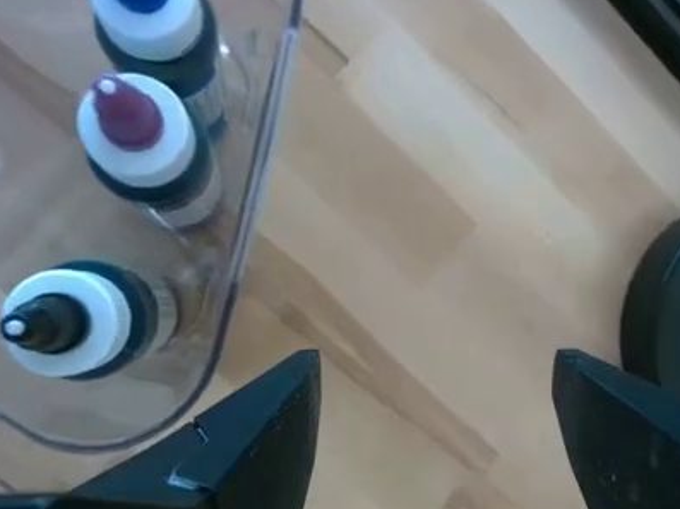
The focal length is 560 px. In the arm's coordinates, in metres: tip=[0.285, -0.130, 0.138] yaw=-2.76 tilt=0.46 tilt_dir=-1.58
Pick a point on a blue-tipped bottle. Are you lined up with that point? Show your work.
Blue-tipped bottle: at (155, 12)
Going straight down, the gripper lands at: (360, 346)
Gap right in the image: about -0.068 m
Gap up in the image: about 0.093 m
Image right, in the arm's axes = (cos(yaw), sin(yaw)) = (cos(-2.76), sin(-2.76)) = (-0.928, -0.372)
Image up, in the arm's axes = (-sin(yaw), cos(yaw)) = (0.372, -0.928)
Move = gap right * image right + gap up * image up = -0.068 * (-0.928, -0.372) + 0.093 * (0.372, -0.928) = (0.098, -0.061) m
Goal = tip + move = (0.285, -0.130) + (0.098, -0.061) = (0.383, -0.191) m
Distance to move = sqrt(0.098^2 + (-0.061)^2) = 0.115 m
Lined up (within 0.02 m)? 0.115 >= 0.02, so no
